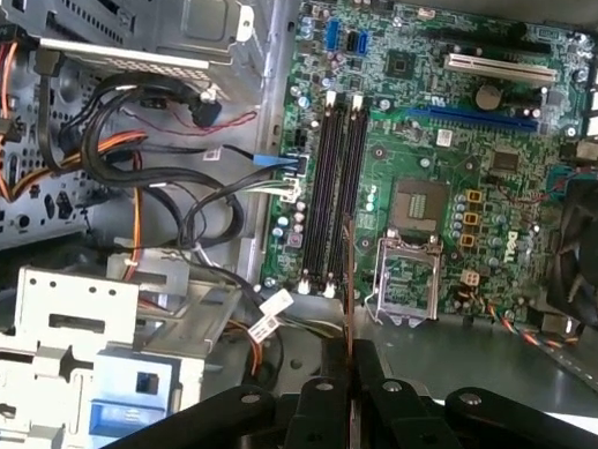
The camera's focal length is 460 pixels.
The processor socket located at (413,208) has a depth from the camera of 370 mm.
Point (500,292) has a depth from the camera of 377 mm.
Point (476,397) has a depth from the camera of 107 mm.
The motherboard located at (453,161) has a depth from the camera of 366 mm.
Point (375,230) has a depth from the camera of 373 mm.
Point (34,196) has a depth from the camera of 301 mm.
